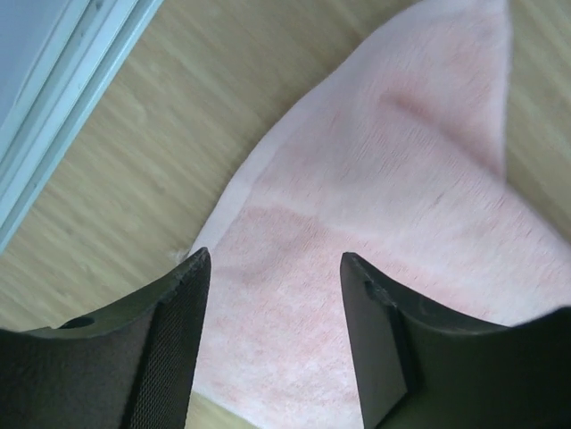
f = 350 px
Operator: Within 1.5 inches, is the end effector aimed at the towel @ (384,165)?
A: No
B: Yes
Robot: A
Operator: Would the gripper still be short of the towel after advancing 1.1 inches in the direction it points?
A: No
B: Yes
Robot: B
